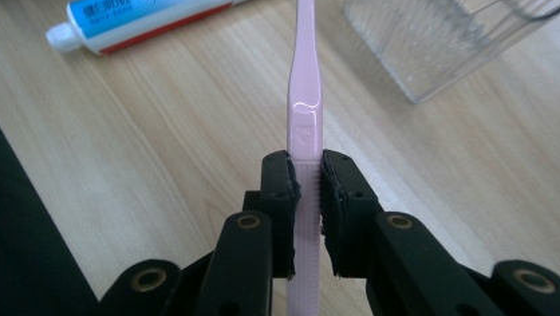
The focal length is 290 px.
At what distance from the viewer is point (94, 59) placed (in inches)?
9.15

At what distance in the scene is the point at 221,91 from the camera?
222 millimetres

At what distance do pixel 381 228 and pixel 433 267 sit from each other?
0.015 m

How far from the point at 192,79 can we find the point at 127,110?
0.055 metres

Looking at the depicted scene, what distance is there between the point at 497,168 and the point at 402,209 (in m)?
0.073

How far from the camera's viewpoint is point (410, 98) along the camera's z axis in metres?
0.212

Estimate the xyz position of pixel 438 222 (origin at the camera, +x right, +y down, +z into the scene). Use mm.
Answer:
(109, 44, 198)

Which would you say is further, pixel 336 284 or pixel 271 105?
pixel 271 105

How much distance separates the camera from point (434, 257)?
58 millimetres

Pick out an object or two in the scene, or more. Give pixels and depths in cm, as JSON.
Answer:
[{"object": "pink toothbrush", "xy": [304, 103], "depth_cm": 9.1}]

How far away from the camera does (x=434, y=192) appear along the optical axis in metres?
0.202

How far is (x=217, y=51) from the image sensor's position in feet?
0.748

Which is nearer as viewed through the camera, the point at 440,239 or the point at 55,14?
the point at 440,239

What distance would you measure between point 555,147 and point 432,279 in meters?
0.225

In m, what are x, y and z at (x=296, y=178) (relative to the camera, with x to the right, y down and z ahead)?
(0.005, 0.007, 0.095)

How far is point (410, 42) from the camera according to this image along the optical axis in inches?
6.85

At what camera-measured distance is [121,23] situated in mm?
204
